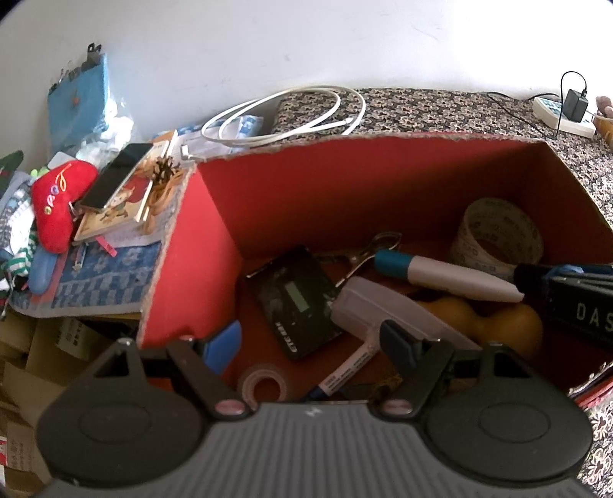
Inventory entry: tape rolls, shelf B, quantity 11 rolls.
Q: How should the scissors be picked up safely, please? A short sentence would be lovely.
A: Please grip them by the handles and keep the blades closed.
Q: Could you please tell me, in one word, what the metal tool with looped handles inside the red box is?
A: Scissors
Q: Depth reading at the small screen located at <297, 297>? Measure in cm. Format: JSON
A: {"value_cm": 23}
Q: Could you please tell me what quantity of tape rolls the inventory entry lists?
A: 11 rolls
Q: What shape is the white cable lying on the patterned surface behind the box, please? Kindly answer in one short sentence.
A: It is coiled into rounded loops.
